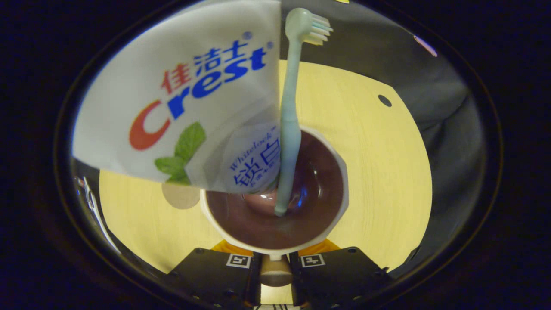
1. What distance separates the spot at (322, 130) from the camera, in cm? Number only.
23.1
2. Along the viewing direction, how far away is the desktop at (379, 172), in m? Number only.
0.209
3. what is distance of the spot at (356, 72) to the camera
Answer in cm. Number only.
31.7
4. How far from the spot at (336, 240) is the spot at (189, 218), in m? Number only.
0.239
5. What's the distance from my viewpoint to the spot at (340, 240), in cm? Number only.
17.0
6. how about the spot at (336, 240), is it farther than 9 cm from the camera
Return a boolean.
true
